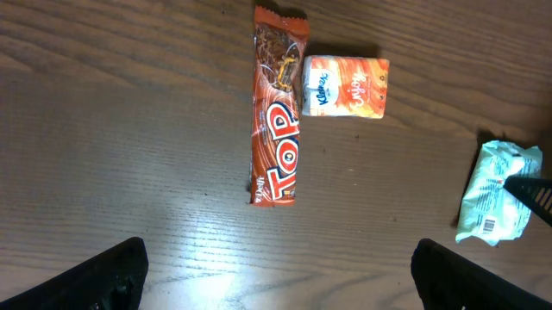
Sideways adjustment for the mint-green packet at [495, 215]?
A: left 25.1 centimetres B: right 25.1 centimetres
B: right 25.1 centimetres
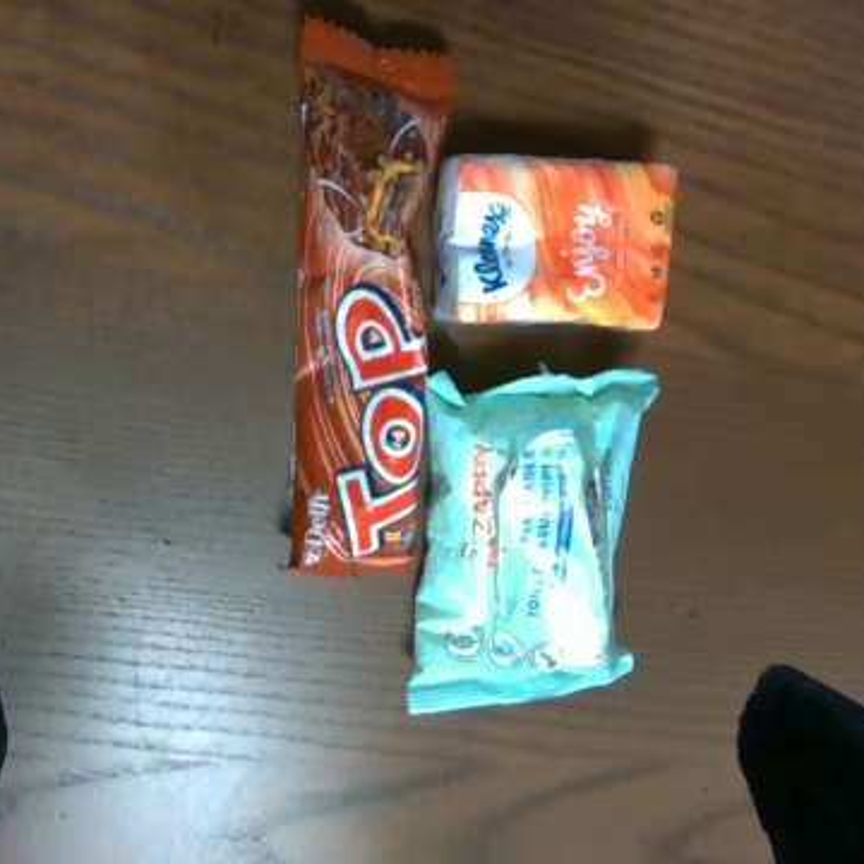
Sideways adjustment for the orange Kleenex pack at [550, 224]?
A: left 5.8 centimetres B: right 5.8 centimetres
B: right 5.8 centimetres
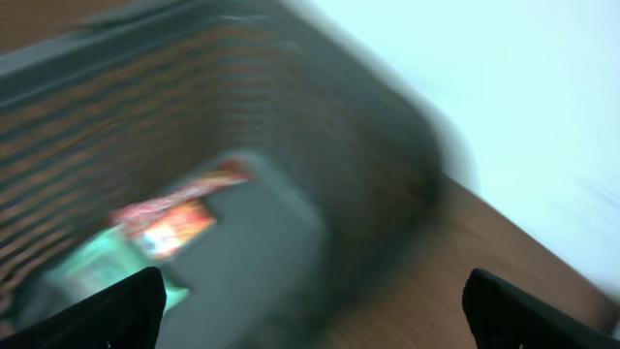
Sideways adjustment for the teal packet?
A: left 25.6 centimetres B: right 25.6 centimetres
A: left 25.6 centimetres
